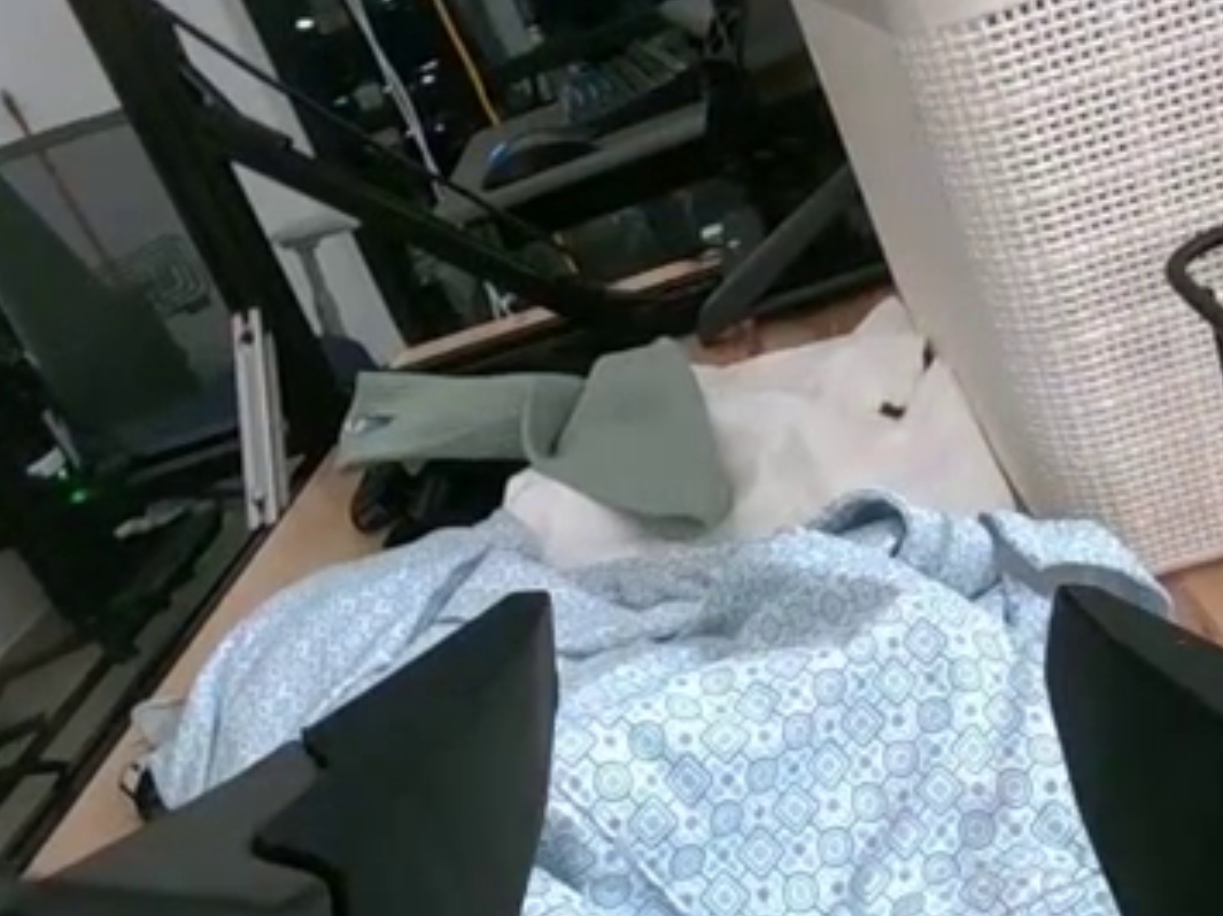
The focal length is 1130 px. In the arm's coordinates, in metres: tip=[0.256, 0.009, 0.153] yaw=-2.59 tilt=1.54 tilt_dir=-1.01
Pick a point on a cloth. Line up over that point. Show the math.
Cloth: pixel (818, 890)
Going straight down, the gripper lands: below the picture
Offset right in the picture ~ -0.029 m
Offset up in the picture ~ 0.086 m
Picture right, in the arm's axes = (cos(yaw), sin(yaw)) = (cos(-2.59), sin(-2.59)) = (-0.852, -0.524)
Picture up, in the arm's axes = (-sin(yaw), cos(yaw)) = (0.524, -0.852)
Move = offset right * picture right + offset up * picture up = -0.029 * (-0.852, -0.524) + 0.086 * (0.524, -0.852) = (0.070, -0.058) m
Target = tip + move = (0.256, 0.009) + (0.070, -0.058) = (0.326, -0.049) m
Distance to move = sqrt(0.070**2 + (-0.058)**2) = 0.091 m
Already lined up (within 0.02 m)? 0.091 >= 0.02, so no
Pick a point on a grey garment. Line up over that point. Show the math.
Grey garment: pixel (611, 432)
Going straight down, the gripper lands: below the picture
Offset right in the picture ~ -0.102 m
Offset up in the picture ~ 0.387 m
Picture right, in the arm's axes = (cos(yaw), sin(yaw)) = (cos(-2.59), sin(-2.59)) = (-0.852, -0.524)
Picture up, in the arm's axes = (-sin(yaw), cos(yaw)) = (0.524, -0.852)
Move = offset right * picture right + offset up * picture up = -0.102 * (-0.852, -0.524) + 0.387 * (0.524, -0.852) = (0.290, -0.276) m
Target = tip + move = (0.256, 0.009) + (0.290, -0.276) = (0.546, -0.267) m
Distance to move = sqrt(0.290**2 + (-0.276)**2) = 0.400 m
Already lined up (within 0.02 m)? 0.400 >= 0.02, so no
